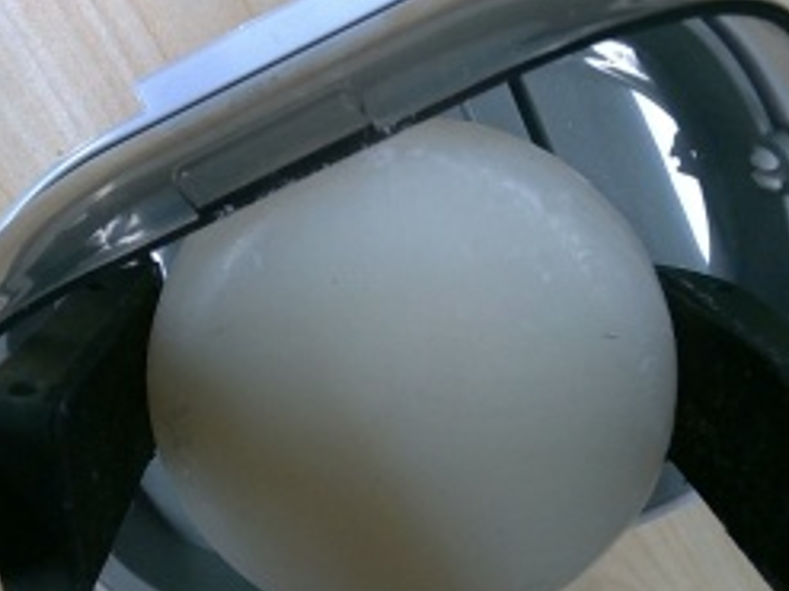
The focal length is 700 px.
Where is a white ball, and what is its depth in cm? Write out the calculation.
Position in the image: (413, 346)
Endpoints: (186, 501), (653, 279)
Size in the image = sqrt((653 - 186)**2 + (501 - 279)**2) = 517 px
Actual size ~ 6.3 cm
Distance = focal length * actual size / size in the image = 700 * 6.3 / 517 = 8.5 cm
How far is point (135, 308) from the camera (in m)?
0.086
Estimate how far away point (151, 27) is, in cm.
13.8
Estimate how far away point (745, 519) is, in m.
0.076
